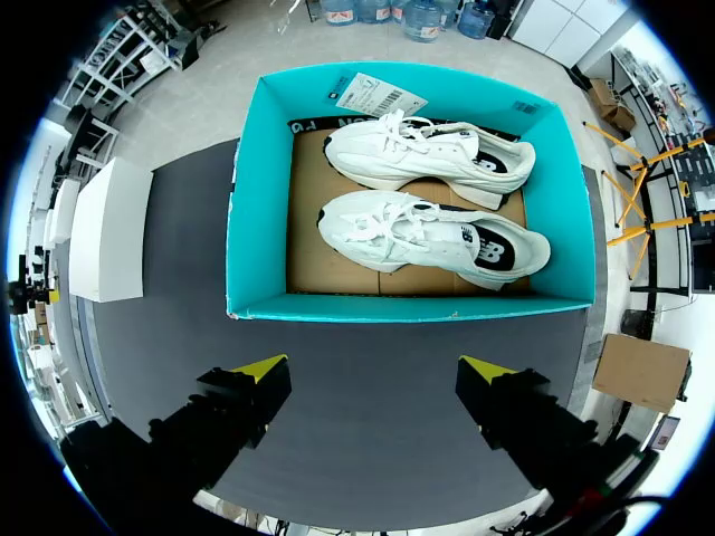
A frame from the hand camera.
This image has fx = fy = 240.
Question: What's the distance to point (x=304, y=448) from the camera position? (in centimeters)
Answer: About 35 centimeters from the camera.

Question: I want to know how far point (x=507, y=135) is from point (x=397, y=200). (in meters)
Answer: About 0.25 meters.

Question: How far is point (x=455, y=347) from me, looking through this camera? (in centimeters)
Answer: About 34 centimeters from the camera.

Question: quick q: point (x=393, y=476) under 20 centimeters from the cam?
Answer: Nope.

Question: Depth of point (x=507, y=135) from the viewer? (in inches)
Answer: Depth: 12 inches.

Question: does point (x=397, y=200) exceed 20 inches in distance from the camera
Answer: Nope.

